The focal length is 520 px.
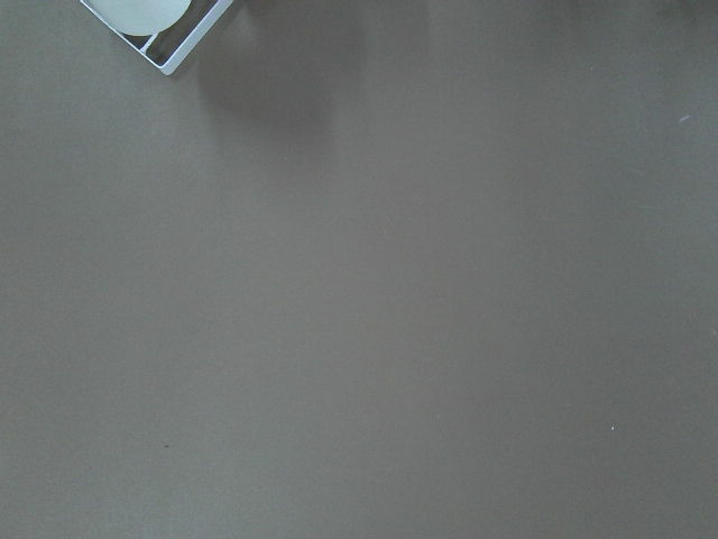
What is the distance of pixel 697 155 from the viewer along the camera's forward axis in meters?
0.406

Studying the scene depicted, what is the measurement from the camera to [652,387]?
400mm

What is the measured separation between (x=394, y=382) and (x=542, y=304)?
0.432 ft

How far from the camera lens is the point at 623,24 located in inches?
16.41

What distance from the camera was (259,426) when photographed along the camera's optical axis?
423mm

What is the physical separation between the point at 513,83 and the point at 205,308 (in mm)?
311

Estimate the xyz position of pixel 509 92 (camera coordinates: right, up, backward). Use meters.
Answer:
(0.121, 0.145, -0.421)

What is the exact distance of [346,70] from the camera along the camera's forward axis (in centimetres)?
43.4

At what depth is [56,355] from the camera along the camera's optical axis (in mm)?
441

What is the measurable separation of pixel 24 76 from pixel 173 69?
0.138 m

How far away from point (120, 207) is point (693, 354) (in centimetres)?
47.6

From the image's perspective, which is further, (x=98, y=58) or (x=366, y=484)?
(x=98, y=58)

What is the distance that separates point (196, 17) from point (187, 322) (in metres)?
0.258

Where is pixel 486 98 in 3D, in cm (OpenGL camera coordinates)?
(10.3, 14.1, -42.3)

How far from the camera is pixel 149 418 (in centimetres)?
43.1

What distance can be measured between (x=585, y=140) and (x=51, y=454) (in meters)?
0.509

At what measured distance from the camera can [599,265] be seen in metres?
0.408

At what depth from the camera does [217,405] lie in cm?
42.7

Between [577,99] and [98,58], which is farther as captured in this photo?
[98,58]

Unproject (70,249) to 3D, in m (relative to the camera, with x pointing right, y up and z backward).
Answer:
(-0.247, 0.019, -0.446)

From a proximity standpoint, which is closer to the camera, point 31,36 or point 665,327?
point 665,327
